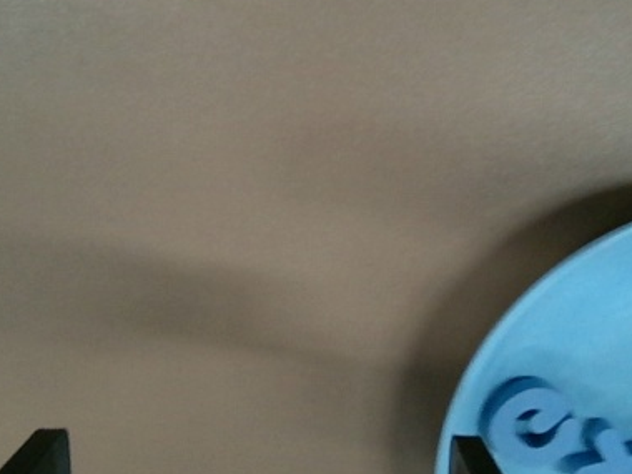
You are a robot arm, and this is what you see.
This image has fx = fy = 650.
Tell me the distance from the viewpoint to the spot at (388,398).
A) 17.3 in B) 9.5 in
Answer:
B
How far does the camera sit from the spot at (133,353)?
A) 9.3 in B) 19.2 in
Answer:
A
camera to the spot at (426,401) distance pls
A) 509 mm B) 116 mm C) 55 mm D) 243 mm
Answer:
D
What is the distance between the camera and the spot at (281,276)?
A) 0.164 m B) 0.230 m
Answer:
B
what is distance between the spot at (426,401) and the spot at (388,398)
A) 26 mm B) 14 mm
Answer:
B
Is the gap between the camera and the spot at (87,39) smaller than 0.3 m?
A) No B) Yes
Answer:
B
